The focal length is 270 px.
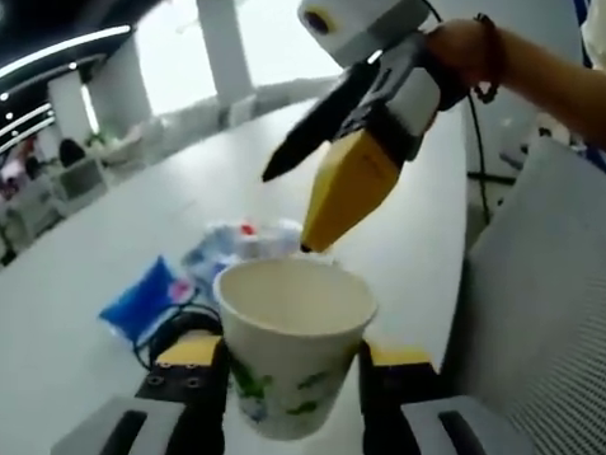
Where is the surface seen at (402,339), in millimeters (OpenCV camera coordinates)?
(97, 109, 235)

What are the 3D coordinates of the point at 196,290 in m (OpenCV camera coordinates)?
(-0.142, 0.085, 0.334)

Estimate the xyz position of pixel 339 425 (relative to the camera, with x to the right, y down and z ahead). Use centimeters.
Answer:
(3.2, 16.0, 17.5)

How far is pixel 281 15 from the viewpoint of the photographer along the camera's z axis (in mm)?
2037

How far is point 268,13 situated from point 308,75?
2.694ft

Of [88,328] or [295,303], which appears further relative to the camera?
[88,328]

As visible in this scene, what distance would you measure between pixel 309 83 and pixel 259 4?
1.055 metres

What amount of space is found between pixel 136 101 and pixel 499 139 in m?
5.270

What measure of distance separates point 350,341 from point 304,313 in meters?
0.040

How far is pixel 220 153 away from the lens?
971 mm

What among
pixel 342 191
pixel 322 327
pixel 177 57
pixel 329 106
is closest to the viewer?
pixel 342 191

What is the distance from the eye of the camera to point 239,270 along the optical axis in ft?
0.391

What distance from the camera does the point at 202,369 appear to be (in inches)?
3.19

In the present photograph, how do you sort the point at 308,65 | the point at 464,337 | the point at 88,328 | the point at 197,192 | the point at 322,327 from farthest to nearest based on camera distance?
the point at 308,65 > the point at 197,192 > the point at 88,328 > the point at 464,337 > the point at 322,327

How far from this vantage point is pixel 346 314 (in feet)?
0.383

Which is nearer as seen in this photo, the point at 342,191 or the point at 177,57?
the point at 342,191

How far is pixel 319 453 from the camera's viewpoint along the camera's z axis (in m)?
0.155

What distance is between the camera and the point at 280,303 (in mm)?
123

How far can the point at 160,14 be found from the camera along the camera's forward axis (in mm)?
2575

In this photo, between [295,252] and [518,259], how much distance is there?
27.2 cm

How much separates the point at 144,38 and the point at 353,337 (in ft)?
15.958

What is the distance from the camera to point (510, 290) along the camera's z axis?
0.180m

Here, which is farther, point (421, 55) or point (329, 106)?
point (329, 106)
